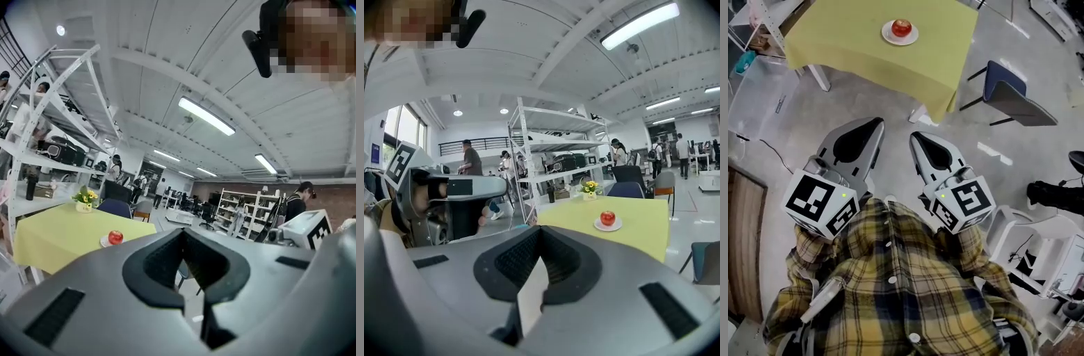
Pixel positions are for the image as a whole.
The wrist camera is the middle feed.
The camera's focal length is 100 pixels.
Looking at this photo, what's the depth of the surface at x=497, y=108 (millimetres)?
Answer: I'd estimate 4936 millimetres.
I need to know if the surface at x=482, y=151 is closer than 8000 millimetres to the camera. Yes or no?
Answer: yes
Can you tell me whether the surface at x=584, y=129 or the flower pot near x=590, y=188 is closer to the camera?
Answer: That's the flower pot near x=590, y=188.
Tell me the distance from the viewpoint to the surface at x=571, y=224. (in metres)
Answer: Approximately 0.607 metres.
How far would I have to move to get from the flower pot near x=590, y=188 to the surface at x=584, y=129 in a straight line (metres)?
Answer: Around 1.919 metres.
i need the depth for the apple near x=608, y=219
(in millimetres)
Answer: 464 millimetres from the camera.
